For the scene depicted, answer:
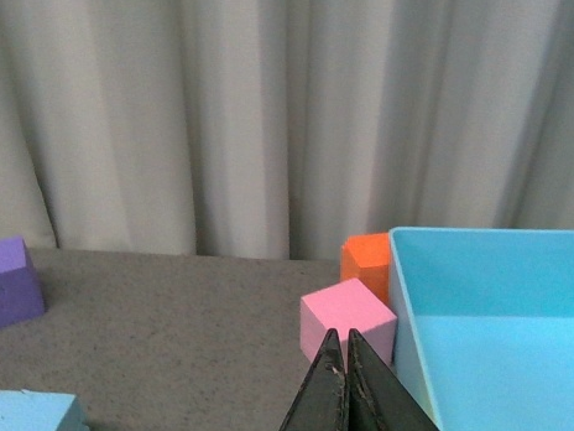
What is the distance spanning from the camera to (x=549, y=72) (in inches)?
19.11

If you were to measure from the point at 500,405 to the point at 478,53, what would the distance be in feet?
1.092

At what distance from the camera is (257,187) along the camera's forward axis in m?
0.540

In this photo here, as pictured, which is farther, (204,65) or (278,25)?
(204,65)

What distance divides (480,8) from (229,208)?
13.07 inches

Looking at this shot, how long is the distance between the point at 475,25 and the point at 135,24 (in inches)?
12.85

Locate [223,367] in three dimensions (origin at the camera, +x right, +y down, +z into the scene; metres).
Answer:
(-0.057, 0.136, 0.437)

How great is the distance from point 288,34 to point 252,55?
0.159ft

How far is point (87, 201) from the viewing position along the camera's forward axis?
57.7cm

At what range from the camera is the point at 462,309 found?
490 mm

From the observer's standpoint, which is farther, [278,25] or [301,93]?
[301,93]

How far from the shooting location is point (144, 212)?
559 millimetres

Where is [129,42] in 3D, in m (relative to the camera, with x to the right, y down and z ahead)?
(-0.146, -0.159, 0.459)

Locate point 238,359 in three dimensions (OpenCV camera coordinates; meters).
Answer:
(-0.045, 0.132, 0.446)

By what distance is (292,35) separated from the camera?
495 millimetres

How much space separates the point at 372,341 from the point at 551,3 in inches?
12.98

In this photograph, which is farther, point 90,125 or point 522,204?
point 522,204

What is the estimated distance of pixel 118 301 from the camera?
0.516 m

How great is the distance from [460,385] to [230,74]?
35.6 centimetres

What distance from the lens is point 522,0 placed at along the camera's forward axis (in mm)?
439

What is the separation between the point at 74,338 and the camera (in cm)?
46.9

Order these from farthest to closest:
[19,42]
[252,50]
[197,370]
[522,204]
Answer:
[522,204]
[19,42]
[252,50]
[197,370]

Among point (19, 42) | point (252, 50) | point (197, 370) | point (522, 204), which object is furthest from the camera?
point (522, 204)
